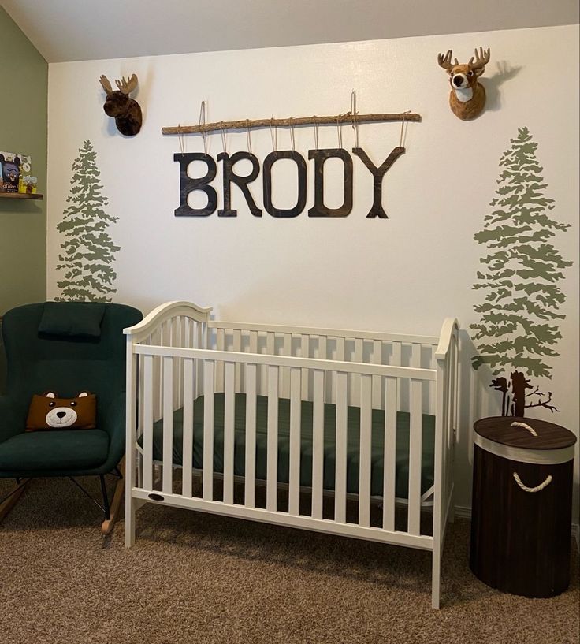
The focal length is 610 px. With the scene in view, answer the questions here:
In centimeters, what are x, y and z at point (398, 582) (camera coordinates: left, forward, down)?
(-39, 221, 94)

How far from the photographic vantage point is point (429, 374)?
2.06 m

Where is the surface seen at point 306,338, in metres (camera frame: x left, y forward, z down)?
(-0.08, 2.88, 0.08)

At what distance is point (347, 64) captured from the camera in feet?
9.15

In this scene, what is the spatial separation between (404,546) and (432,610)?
26cm

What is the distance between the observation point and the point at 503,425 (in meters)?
2.33

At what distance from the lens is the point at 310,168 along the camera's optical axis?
9.50 ft

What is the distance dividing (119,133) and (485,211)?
192cm

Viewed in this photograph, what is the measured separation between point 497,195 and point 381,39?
0.87 metres

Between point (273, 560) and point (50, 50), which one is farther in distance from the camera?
point (50, 50)

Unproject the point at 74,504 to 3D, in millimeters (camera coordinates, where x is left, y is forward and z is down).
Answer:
(989, 2799, 835)

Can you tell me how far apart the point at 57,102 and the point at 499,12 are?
2290 mm

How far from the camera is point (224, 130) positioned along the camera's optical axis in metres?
3.02

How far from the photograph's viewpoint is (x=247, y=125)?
296 cm

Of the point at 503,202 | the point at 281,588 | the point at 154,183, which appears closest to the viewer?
the point at 281,588

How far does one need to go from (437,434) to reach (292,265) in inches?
48.2

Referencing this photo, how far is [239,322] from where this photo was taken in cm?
299

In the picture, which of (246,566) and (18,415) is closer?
(246,566)

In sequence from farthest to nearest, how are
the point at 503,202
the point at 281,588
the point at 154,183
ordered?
the point at 154,183
the point at 503,202
the point at 281,588

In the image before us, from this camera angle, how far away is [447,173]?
268 cm

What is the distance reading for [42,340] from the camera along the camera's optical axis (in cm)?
296

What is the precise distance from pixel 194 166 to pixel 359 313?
3.70ft

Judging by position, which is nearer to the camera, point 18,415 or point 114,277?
point 18,415
